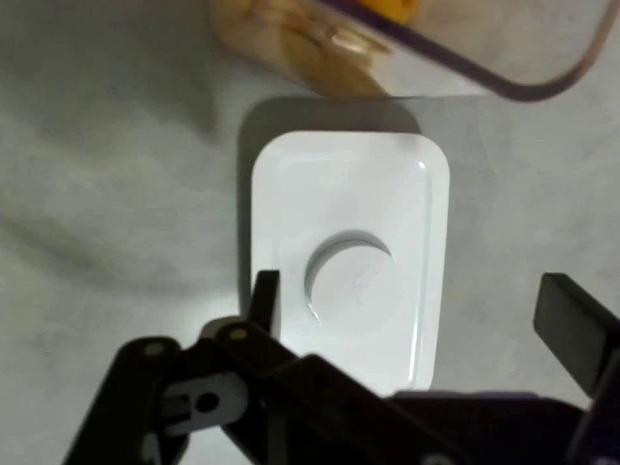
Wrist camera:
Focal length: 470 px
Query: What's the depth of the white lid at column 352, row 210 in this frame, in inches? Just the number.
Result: 10.3
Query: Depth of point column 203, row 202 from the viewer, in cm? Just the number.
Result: 25.7
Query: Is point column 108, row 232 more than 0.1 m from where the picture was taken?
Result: yes
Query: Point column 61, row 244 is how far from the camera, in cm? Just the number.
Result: 24.6
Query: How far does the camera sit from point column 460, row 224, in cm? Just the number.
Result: 29.5
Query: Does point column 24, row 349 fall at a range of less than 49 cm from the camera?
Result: yes
